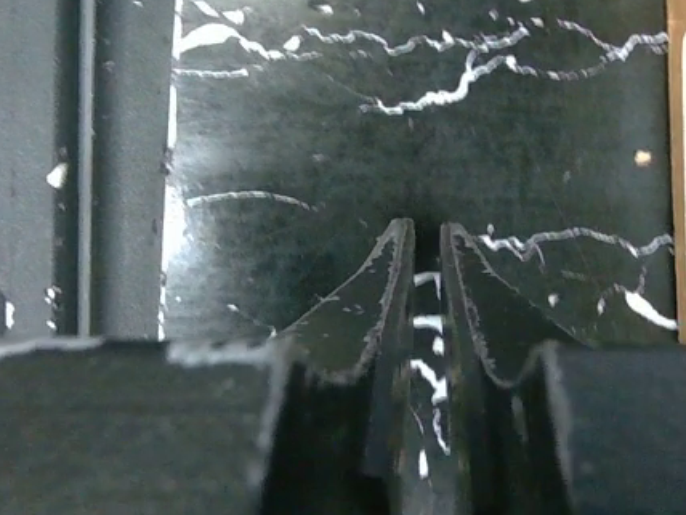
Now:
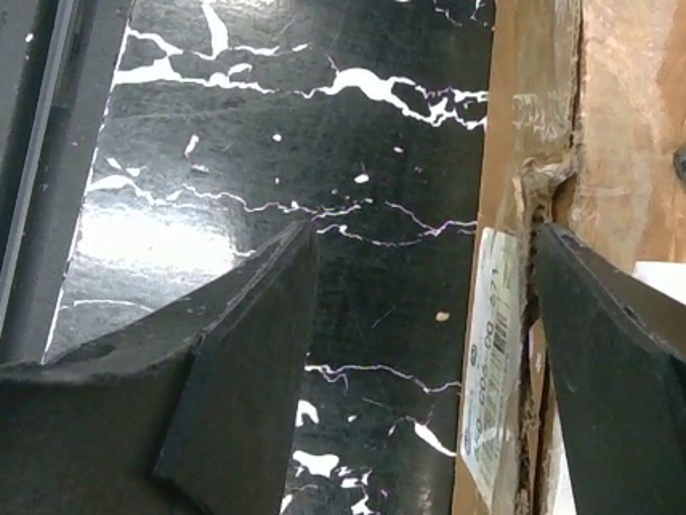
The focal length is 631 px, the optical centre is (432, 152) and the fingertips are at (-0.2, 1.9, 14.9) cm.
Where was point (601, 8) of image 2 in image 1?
out of view
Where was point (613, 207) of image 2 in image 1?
out of view
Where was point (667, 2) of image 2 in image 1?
out of view
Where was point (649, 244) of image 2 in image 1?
out of view
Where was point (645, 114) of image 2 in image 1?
out of view
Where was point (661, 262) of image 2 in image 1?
out of view
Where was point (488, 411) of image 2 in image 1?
out of view
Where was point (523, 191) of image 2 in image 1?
out of view
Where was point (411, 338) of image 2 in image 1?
[610, 189]
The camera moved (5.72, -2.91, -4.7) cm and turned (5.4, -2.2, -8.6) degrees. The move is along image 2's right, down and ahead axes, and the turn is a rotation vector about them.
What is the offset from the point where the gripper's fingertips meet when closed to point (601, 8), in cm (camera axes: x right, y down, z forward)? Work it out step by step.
In image 1: out of view, so can't triangulate
Depth ≈ 14.6 cm
Right of the camera = (x - centre x) * depth / focal length = (601 - 432) * 14.6 / 631 = 3.9 cm
Down from the camera = (y - centre y) * depth / focal length = (8 - 152) * 14.6 / 631 = -3.3 cm
Offset = (right, down, depth) - fingertips = (3.9, -3.3, 14.6) - (-0.2, 1.9, 14.9) = (4.1, -5.2, -0.3) cm
Between the fingers? no
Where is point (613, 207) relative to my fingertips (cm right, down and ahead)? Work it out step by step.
In image 1: out of view, so can't triangulate
Depth ≈ 14.8 cm
Right of the camera = (x - centre x) * depth / focal length = (613 - 432) * 14.8 / 631 = 4.2 cm
Down from the camera = (y - centre y) * depth / focal length = (207 - 152) * 14.8 / 631 = 1.3 cm
Offset = (right, down, depth) - fingertips = (4.2, 1.3, 14.8) - (-0.2, 1.9, 14.9) = (4.4, -0.6, -0.1) cm
Between the fingers? maybe
